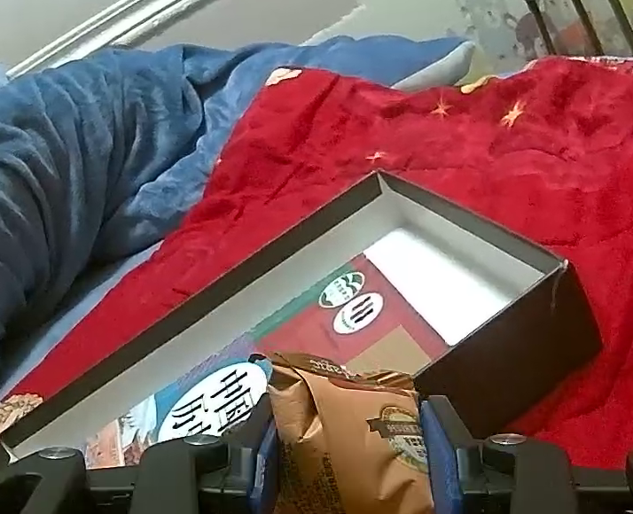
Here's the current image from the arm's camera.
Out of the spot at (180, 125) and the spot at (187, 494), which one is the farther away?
The spot at (180, 125)
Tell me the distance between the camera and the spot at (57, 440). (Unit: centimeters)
42.7 centimetres
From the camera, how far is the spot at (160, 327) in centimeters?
43.4 centimetres
